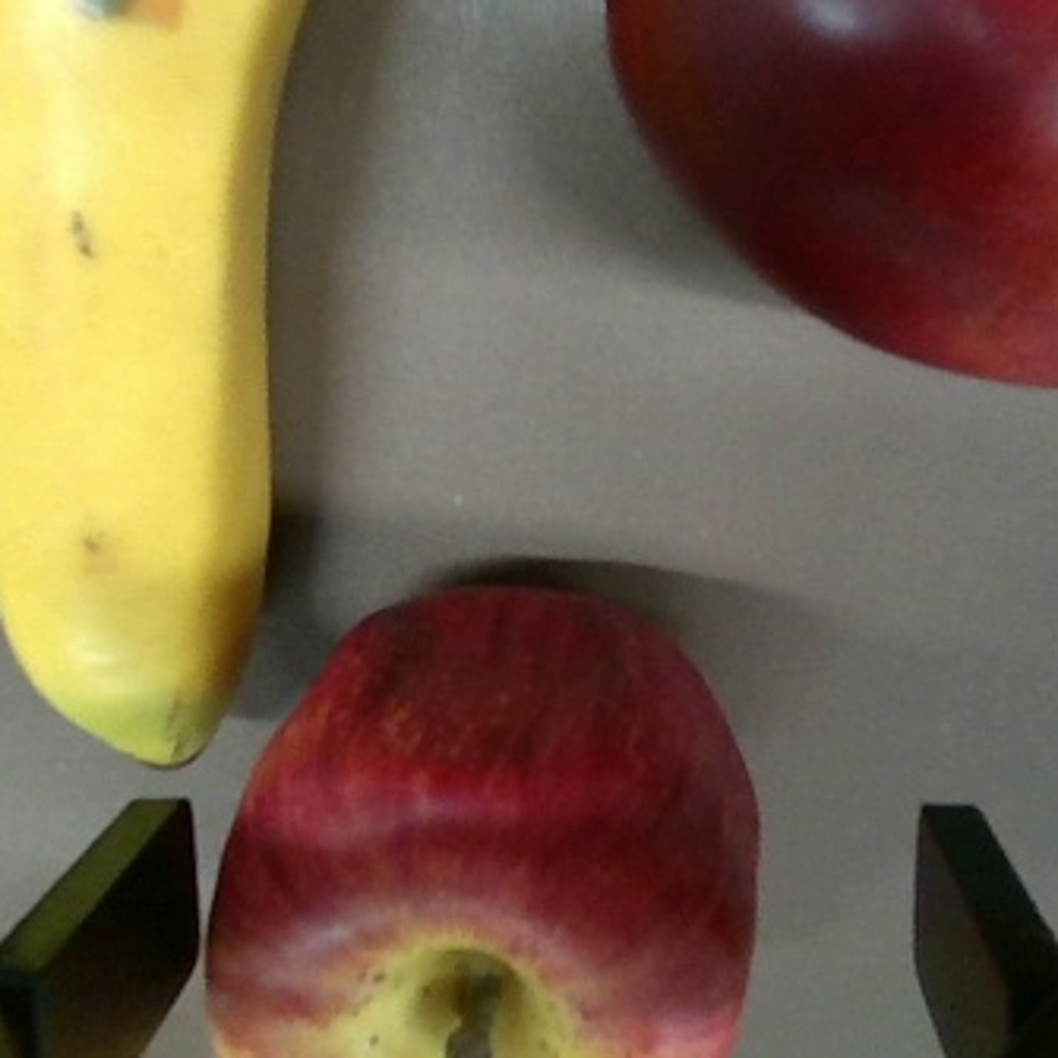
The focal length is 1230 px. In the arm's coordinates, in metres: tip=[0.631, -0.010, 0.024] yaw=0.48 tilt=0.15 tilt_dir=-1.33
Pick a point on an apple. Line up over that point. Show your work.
Apple: at (478, 904)
Going straight down, the gripper lands at: (555, 871)
Offset right in the picture ≈ -0.004 m
Offset up in the picture ≈ 0.019 m (measured in the arm's xy plane; from this camera angle, the point appears below the landing spot)
Picture right, in the arm's axes = (cos(yaw), sin(yaw)) = (cos(0.48), sin(0.48)) = (0.887, 0.462)
Picture up, in the arm's axes = (-sin(yaw), cos(yaw)) = (-0.462, 0.887)
Move = offset right × picture right + offset up × picture up = -0.004 × (0.887, 0.462) + 0.019 × (-0.462, 0.887) = (-0.012, 0.015) m
New position = tip + move = (0.631, -0.010) + (-0.012, 0.015) = (0.619, 0.005) m
Length of the move = √((-0.012)² + 0.015²) = 0.019 m
Lined up already (within 0.02 m)? 0.019 < 0.02, so yes
